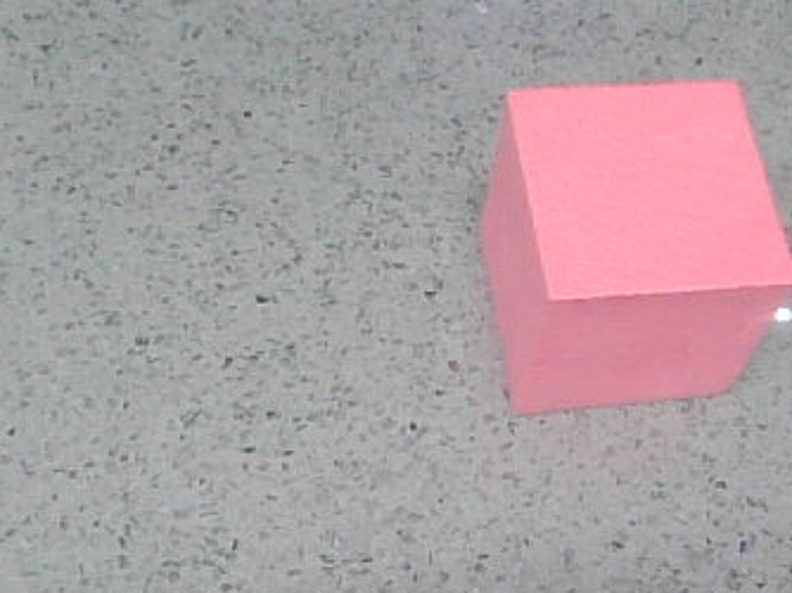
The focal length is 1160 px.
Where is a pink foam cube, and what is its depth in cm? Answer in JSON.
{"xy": [639, 259], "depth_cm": 26.2}
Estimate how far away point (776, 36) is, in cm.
37.6
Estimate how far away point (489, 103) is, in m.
0.35
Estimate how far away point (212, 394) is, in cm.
29.4
